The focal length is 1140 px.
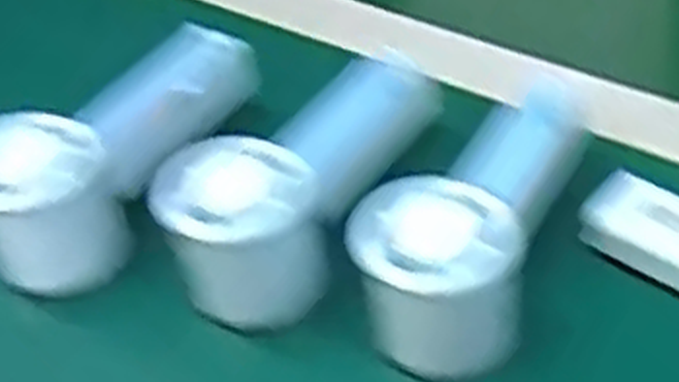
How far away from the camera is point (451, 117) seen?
1.800 ft

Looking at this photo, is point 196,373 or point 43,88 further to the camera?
point 43,88

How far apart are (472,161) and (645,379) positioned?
184 mm

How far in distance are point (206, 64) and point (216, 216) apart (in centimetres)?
12.8

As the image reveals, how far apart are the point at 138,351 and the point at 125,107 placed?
0.379 ft

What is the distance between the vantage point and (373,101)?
52.1cm

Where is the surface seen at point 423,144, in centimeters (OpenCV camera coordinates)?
(4.1, -2.2, 54.4)

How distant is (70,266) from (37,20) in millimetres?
280

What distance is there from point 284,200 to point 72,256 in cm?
11.0

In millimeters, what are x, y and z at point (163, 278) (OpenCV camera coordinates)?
(-80, 41, 538)

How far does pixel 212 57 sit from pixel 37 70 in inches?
8.69

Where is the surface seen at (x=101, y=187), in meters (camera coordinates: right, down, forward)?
(-0.100, -0.001, 0.499)

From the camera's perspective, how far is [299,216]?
45.6 centimetres

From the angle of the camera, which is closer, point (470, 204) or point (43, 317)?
point (470, 204)

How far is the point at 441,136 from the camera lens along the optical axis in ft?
1.800

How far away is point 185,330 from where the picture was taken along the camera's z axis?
1.824 ft

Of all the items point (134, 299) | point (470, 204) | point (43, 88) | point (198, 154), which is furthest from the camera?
point (43, 88)

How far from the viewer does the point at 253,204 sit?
0.452m

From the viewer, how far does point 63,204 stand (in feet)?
1.590

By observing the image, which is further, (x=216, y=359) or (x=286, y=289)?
(x=216, y=359)

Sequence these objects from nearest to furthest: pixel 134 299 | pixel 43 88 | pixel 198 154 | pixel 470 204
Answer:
1. pixel 470 204
2. pixel 198 154
3. pixel 134 299
4. pixel 43 88

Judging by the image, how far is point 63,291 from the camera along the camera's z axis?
20.33 inches

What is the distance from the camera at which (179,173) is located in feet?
1.558
